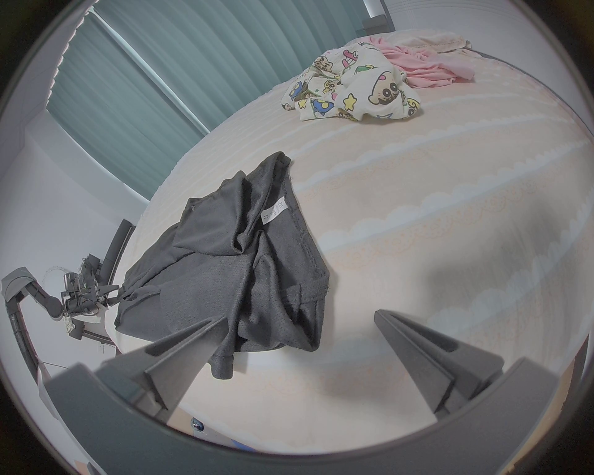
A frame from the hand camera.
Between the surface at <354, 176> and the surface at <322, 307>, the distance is 12 centimetres.
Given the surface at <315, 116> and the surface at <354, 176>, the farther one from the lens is the surface at <315, 116>.
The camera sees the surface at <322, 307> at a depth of 10 centimetres.
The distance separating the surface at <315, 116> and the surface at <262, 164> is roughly 14 centimetres.
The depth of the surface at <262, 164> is 20 centimetres.
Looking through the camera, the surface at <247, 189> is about 19 centimetres away.
